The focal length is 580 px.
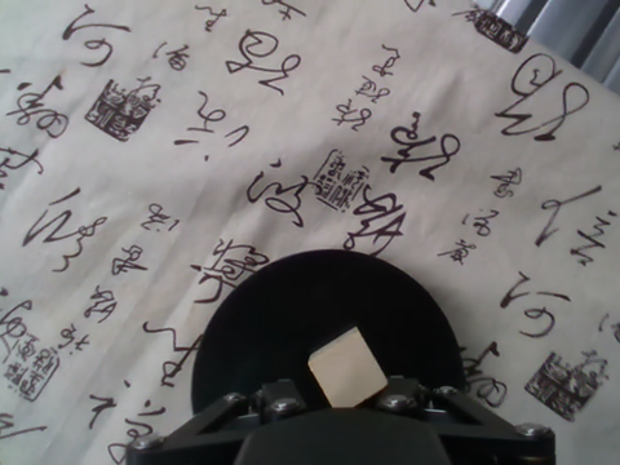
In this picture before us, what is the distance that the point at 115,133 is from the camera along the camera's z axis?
352 mm

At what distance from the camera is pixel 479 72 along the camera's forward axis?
1.077 feet

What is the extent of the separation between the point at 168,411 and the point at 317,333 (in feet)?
0.316

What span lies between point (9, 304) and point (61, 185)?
73 millimetres

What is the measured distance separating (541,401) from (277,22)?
26.7 centimetres

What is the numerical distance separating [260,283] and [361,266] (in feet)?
0.183

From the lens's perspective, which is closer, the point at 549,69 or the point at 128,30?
the point at 549,69

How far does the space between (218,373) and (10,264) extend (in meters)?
0.138

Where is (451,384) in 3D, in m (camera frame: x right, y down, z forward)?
(0.076, 0.082, 0.312)

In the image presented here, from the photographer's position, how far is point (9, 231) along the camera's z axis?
350 mm

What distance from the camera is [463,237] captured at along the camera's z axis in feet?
1.095

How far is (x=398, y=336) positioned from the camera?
31.7 centimetres

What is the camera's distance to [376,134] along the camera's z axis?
335 mm

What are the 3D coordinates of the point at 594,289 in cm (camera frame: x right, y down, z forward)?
(16.4, 3.3, 32.6)

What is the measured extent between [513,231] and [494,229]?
0.037 ft

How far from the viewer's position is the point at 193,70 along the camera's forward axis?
0.350 metres

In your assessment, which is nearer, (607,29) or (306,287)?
(306,287)

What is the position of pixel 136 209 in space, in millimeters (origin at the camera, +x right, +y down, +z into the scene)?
(-100, -13, 347)

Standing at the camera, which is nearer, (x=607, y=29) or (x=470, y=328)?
(x=470, y=328)

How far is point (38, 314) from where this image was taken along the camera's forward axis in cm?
34.6

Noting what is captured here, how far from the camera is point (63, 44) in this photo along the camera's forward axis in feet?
1.174
